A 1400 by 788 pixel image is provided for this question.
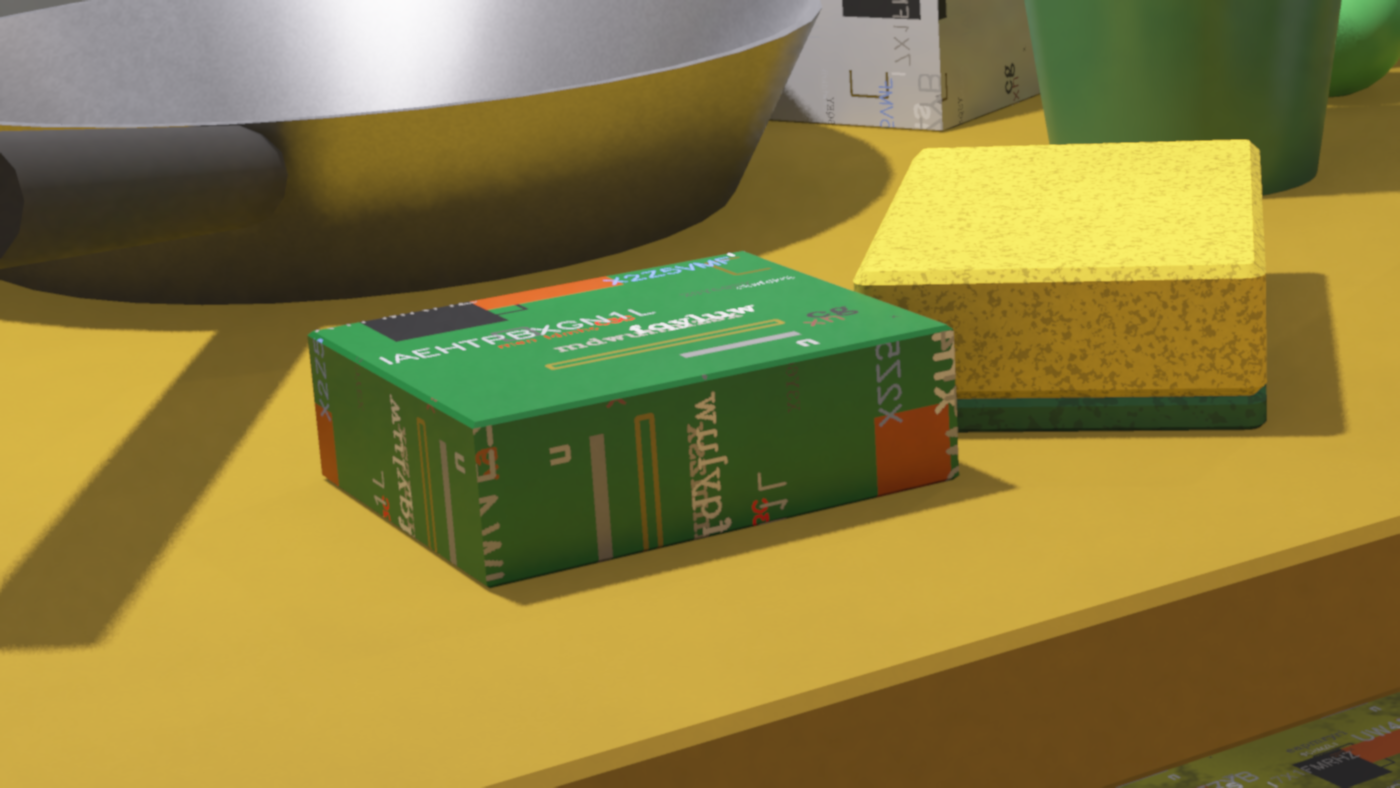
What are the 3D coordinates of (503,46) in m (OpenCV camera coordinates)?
(-0.056, -0.099, 0.815)

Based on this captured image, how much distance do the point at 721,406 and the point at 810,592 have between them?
0.038 meters

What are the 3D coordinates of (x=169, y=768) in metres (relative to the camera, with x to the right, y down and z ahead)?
(-0.072, 0.050, 0.387)

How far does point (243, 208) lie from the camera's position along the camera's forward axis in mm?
576

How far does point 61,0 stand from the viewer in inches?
119.14

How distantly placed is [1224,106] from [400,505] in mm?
269

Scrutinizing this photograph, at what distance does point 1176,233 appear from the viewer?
0.519 m

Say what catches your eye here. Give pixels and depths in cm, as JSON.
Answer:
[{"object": "box", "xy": [632, 412], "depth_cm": 45.2}]

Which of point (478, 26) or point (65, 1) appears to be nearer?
point (478, 26)

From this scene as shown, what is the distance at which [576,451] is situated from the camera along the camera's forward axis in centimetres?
44.9

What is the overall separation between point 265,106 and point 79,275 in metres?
0.175

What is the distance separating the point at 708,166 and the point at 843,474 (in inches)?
8.23

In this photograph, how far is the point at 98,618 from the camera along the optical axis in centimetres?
44.6

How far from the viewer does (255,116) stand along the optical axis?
2.657ft

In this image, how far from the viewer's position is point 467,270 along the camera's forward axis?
2.093 feet

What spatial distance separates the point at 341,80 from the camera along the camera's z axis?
0.818 meters

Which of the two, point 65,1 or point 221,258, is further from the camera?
point 65,1

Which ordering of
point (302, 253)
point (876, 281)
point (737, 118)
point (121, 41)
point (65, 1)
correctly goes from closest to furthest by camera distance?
1. point (876, 281)
2. point (302, 253)
3. point (737, 118)
4. point (121, 41)
5. point (65, 1)
